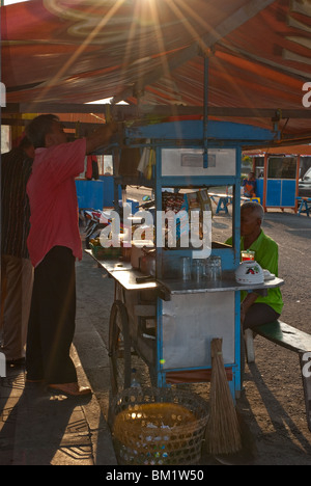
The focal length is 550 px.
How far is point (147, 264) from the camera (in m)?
4.21
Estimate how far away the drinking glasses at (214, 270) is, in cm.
383.2
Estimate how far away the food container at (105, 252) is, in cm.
525.4
